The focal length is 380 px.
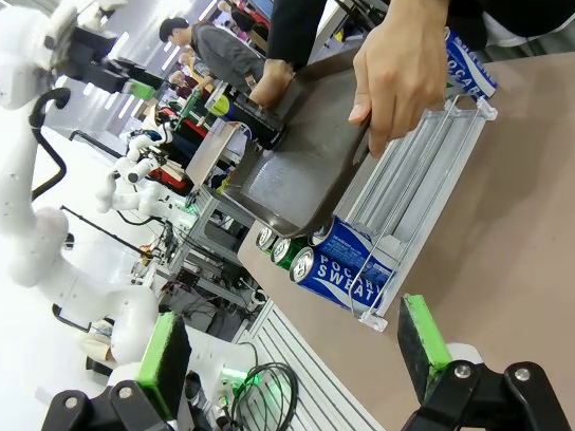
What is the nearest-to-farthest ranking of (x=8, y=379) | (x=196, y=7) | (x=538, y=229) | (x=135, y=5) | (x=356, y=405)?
1. (x=538, y=229)
2. (x=356, y=405)
3. (x=8, y=379)
4. (x=135, y=5)
5. (x=196, y=7)

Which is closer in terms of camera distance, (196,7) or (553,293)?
(553,293)

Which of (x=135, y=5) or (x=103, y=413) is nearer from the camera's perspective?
(x=103, y=413)

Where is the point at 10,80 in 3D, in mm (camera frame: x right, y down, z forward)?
(-460, -217, 487)

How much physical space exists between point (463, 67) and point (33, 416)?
3.706 m

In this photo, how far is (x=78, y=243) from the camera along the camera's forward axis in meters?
2.557

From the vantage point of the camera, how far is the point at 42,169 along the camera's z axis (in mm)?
3285

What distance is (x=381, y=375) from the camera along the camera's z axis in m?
0.468

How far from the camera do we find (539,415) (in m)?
0.078

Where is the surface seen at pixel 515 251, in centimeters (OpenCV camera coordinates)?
(26.2, 4.3, 38.9)

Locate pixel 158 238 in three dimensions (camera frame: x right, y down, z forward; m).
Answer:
(-1.029, 0.182, 2.937)

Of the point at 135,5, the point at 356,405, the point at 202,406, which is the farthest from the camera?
the point at 135,5

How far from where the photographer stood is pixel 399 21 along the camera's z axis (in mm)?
338

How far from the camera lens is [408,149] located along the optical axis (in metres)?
0.662

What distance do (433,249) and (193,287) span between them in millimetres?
2774

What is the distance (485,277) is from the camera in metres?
0.408

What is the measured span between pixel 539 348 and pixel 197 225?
234.6 centimetres

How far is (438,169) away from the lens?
0.570 m

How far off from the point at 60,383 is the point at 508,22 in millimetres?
3809

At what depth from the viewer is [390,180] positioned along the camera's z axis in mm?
664

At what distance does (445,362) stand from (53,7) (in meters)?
4.445

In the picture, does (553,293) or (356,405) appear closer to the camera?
(553,293)

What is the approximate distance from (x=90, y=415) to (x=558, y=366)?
0.374 m
